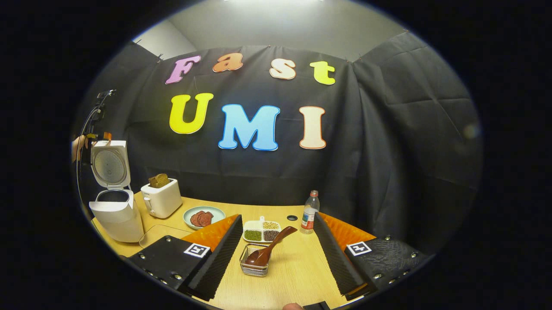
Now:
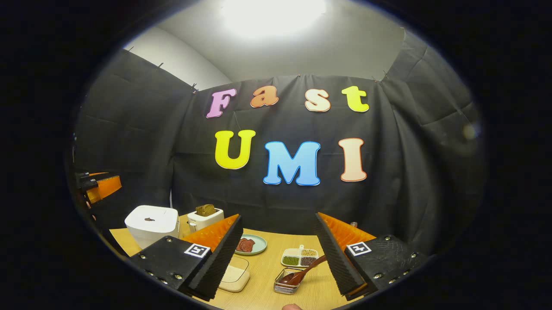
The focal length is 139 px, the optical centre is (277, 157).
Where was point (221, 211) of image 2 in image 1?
[174, 181]
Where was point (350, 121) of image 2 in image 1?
[314, 91]
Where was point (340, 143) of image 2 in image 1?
[301, 110]
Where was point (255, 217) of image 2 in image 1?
[211, 186]
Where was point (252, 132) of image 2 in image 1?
[210, 95]
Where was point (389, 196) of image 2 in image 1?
[350, 167]
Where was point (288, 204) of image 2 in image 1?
[244, 170]
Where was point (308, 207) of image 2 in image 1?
[266, 174]
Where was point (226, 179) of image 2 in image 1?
[180, 145]
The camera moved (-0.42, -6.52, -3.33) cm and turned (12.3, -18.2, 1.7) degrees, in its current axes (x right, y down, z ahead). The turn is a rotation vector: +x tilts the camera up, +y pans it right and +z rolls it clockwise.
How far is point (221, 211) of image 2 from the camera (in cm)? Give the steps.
Same point in image 1: (174, 181)
Lens distortion: too large to triangulate
Estimated depth ≈ 68.6 cm
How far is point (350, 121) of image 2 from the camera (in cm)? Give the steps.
Same point in image 1: (314, 91)
Lens distortion: too large to triangulate
Estimated depth ≈ 83.5 cm
